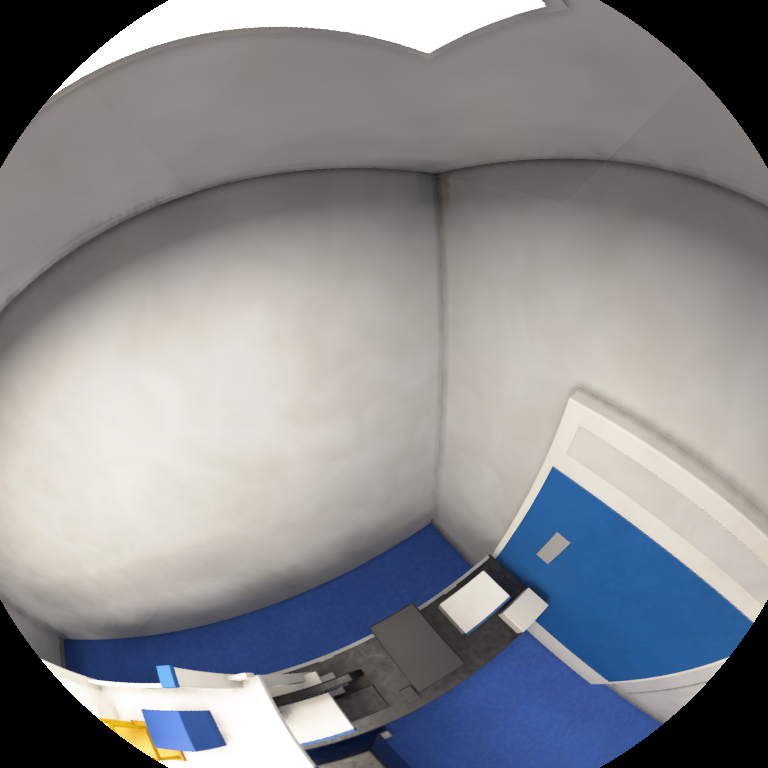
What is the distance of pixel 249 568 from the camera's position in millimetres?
1436

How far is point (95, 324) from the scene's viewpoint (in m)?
0.52

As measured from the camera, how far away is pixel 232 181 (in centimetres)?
60.9

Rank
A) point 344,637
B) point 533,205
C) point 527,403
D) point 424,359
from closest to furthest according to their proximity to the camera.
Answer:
point 533,205
point 527,403
point 424,359
point 344,637

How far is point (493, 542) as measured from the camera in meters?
1.69

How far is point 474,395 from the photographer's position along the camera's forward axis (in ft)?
4.60

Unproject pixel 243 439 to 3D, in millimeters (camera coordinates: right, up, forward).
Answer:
(-633, -250, 1064)

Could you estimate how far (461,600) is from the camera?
1.16 meters

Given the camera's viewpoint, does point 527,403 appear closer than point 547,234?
No

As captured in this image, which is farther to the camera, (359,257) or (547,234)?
(359,257)

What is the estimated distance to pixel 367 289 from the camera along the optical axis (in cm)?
109.2

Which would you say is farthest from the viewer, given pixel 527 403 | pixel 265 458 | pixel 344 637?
pixel 344 637

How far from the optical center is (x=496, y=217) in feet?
2.80

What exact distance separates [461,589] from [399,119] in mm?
2078

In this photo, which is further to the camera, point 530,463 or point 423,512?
point 423,512

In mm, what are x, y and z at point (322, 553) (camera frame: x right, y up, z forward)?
(-493, -1359, 1791)

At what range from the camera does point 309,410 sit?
3.925 feet

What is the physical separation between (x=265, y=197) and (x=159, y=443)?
42.08 inches

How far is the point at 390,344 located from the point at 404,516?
5.420ft

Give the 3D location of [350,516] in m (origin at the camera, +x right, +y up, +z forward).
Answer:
(-0.242, -0.955, 1.742)

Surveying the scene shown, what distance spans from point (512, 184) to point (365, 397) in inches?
46.52

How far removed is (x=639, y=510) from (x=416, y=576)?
7.060 feet

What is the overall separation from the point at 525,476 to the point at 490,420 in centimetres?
37.3
